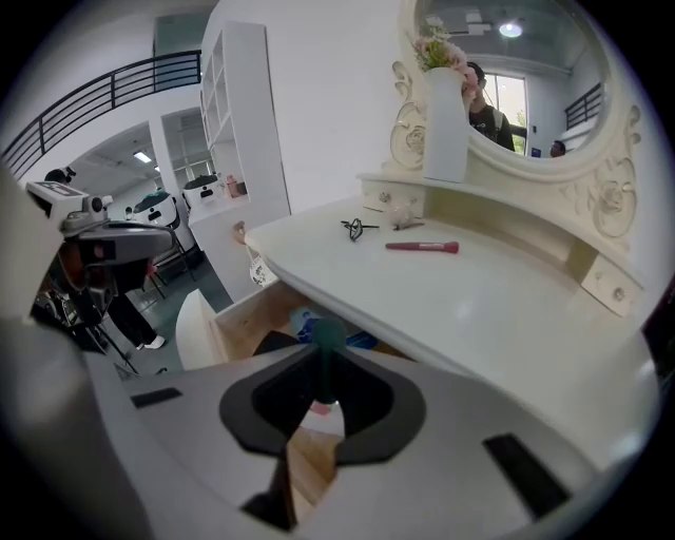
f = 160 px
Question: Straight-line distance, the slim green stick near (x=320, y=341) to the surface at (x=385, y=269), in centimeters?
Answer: ~12.5 cm

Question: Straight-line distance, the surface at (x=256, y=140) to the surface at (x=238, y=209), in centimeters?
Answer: ~39.7 cm

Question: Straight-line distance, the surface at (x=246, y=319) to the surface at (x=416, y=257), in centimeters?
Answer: ~30.1 cm

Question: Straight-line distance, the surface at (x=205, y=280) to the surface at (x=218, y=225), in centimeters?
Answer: ~119.9 cm

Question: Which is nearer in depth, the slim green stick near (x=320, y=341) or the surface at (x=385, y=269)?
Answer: the slim green stick near (x=320, y=341)

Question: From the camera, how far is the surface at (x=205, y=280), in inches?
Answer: ~60.8 in

